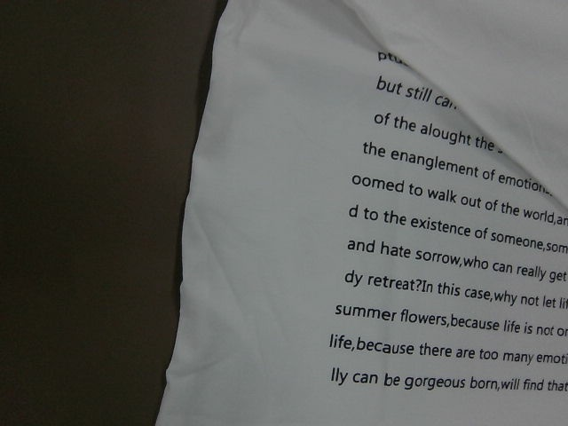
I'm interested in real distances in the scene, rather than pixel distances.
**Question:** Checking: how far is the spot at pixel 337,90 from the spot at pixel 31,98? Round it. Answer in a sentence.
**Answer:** Measured point to point, the spot at pixel 337,90 and the spot at pixel 31,98 are 7 in apart.

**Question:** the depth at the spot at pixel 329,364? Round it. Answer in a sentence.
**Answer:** From where the picture was taken, the spot at pixel 329,364 is about 11 in away.

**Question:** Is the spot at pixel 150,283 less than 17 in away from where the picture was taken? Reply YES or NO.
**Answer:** YES.

